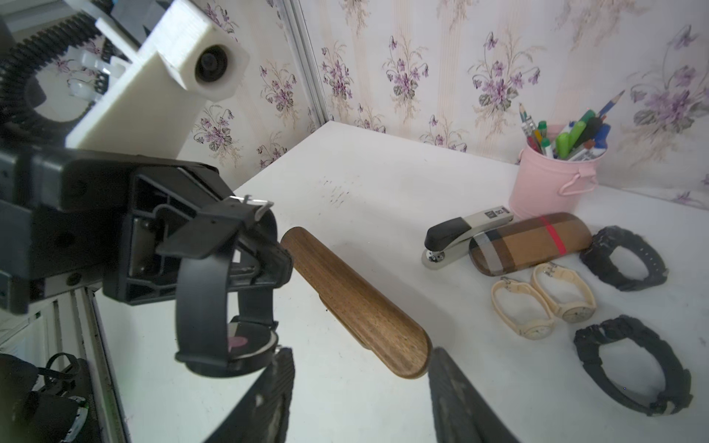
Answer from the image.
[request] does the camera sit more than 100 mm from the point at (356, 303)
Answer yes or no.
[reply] yes
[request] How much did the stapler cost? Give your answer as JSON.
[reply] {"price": null, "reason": "The photo doesn't show what the stapler cost, so I can't tell."}
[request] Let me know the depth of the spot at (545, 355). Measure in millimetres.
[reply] 285 mm
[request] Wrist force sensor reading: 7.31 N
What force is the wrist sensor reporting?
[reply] 7.31 N
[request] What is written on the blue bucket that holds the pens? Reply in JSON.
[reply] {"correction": "The bucket holding the pens is pink, not blue.", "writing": "No writing can be made out on it."}
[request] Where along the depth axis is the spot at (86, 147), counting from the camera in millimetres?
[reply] 114 mm
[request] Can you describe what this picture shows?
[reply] A robot arm or gripper is over a white table that holds a long brown wooden-looking object, a stapler, a brown case with bands, several watch-like straps and a bucket of pens, with floral wallpaper behind.
